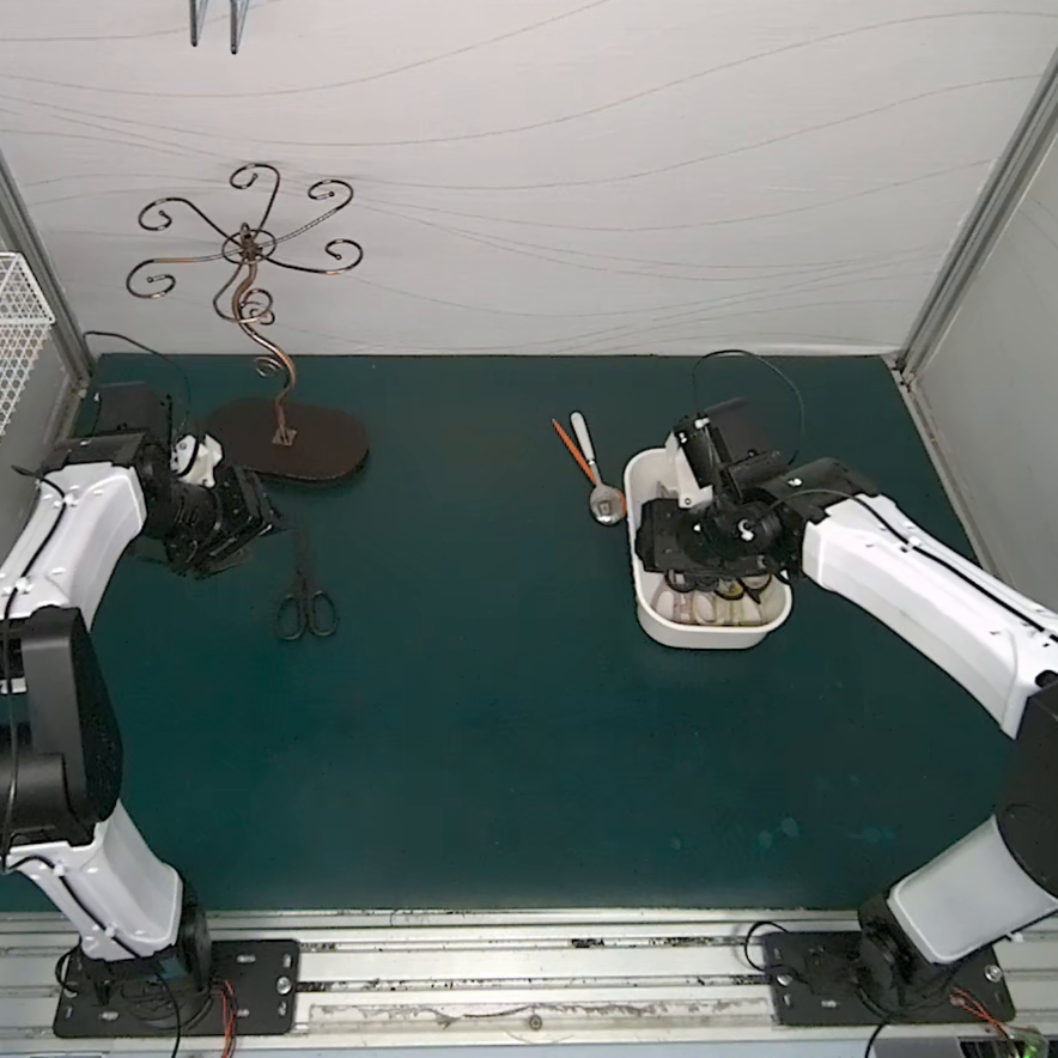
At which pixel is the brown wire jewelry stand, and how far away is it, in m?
(312, 445), 1.144 m
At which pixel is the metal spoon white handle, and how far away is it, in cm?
(608, 503), 108.1 cm
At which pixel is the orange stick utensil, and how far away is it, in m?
(567, 441), 1.152 m
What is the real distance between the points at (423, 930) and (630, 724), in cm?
28.8
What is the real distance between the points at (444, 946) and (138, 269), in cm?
69.8
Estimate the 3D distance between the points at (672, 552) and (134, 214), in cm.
64.8
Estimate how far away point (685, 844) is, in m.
0.83
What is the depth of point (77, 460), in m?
0.66
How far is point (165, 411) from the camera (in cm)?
78.5
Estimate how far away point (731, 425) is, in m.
0.69
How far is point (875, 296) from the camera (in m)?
1.19
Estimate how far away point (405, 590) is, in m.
0.99
